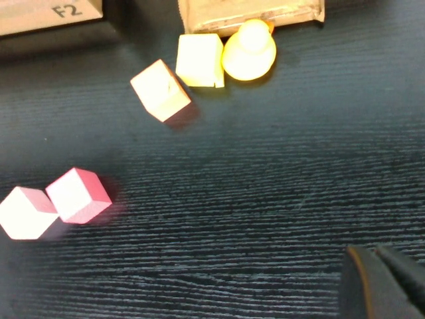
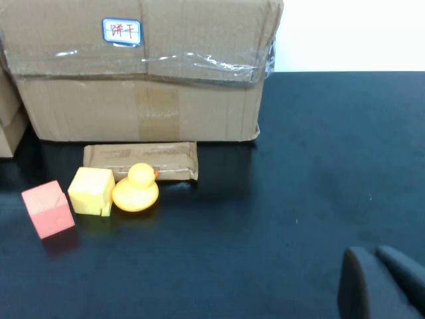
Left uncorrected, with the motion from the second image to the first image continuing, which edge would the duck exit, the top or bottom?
top

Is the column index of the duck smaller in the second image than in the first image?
yes

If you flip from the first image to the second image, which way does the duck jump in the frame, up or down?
down

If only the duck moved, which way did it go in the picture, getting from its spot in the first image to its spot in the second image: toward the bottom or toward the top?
toward the bottom

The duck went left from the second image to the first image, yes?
no

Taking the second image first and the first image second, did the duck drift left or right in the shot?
right

